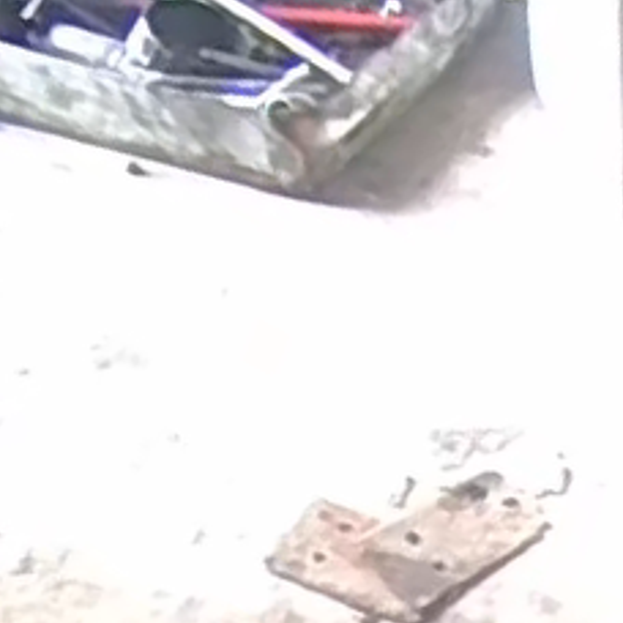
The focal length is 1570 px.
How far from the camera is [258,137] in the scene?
141.4cm

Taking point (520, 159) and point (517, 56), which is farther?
point (517, 56)

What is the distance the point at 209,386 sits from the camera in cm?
128.7

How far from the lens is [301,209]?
143.7 centimetres

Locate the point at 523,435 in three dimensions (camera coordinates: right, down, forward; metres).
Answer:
(0.161, 0.094, 1.181)

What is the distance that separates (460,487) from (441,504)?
2.1 cm

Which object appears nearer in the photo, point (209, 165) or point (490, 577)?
point (490, 577)

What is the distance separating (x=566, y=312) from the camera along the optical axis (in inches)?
50.53

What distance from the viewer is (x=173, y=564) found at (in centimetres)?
114.4

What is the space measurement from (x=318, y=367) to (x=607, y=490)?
27.9 cm

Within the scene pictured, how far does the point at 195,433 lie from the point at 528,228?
34.9 cm

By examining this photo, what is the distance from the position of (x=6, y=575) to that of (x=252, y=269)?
1.234ft

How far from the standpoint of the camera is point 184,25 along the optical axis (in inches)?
63.98

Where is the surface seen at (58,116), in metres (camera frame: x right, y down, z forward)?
(-0.250, -0.194, 1.570)

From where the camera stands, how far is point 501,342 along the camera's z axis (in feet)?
4.165

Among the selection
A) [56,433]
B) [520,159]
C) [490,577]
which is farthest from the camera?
[520,159]

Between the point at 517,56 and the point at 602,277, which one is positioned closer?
the point at 602,277

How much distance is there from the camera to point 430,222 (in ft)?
4.593

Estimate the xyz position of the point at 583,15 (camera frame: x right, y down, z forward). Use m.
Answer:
(0.231, -0.252, 1.318)

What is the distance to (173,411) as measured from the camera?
1268 mm

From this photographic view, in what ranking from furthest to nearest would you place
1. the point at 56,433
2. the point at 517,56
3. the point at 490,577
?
the point at 517,56
the point at 56,433
the point at 490,577

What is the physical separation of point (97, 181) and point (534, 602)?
2.190 ft

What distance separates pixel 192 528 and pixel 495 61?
27.58 inches
